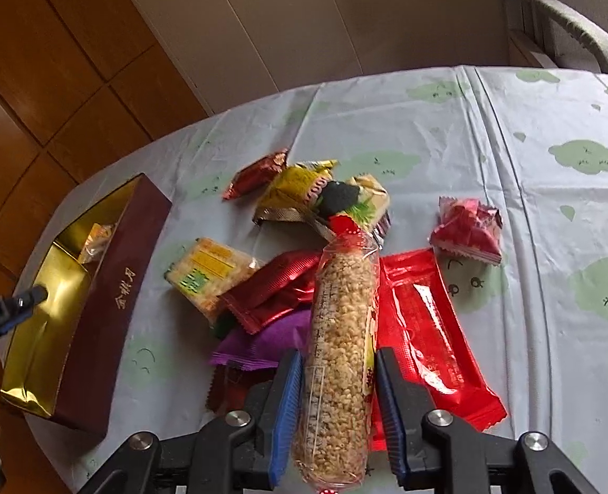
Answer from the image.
(1) Given the small red packet at (468, 230) and the snack packet at (97, 238), return the one farther from the camera.
Solution: snack packet
(2) Compute the depth of the yellow bag at (302, 191) in camera coordinates. Report lengths in centimeters. Digits only.
Solution: 21.8
(3) What's the camera's distance to the maroon-sided box at (117, 301)? Report lengths in centimeters. Digits only.
Solution: 25.9
(4) Has the cracker pack at (207, 270) got more than 11cm of space between it and the camera?
Solution: Yes
(5) What's the camera's distance to the purple packet at (266, 339)? Report lengths in centimeters. Digits only.
Solution: 15.3
(6) What's the distance from my viewpoint to the flat red wrapper at (424, 333)? Report lengths in centimeters. Digits only.
Solution: 14.5
